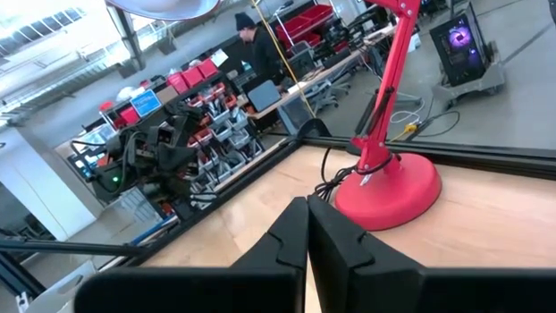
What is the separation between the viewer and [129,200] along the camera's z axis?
263.1cm

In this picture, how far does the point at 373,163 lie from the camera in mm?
396

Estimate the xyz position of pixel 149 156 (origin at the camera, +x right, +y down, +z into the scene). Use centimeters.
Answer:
(-26.8, -0.1, 60.2)

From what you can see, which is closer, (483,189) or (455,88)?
(483,189)

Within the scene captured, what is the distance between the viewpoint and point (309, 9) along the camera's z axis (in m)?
4.96

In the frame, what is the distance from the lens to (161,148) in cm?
61.0

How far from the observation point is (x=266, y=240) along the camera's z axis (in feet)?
0.23

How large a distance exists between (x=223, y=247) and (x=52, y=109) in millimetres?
5290

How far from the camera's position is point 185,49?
15.334 feet

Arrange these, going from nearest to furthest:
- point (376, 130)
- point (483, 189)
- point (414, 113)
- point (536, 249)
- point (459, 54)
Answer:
point (536, 249), point (483, 189), point (376, 130), point (459, 54), point (414, 113)

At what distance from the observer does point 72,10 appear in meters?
3.38

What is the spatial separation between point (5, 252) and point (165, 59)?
14.932 feet

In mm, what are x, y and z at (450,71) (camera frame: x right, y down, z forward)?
(1432, -707, 2389)

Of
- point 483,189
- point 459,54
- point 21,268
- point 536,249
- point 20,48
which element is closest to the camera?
point 536,249

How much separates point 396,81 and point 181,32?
4940 millimetres

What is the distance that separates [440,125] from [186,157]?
2.25 m

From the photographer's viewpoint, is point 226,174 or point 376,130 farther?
point 226,174

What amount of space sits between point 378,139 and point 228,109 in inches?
80.43

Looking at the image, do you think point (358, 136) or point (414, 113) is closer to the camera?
point (358, 136)

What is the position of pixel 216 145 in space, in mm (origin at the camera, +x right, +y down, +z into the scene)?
(-504, -92, 2377)

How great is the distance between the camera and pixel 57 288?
62.6cm

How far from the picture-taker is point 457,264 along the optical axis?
0.26 meters

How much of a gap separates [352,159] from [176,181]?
417 millimetres
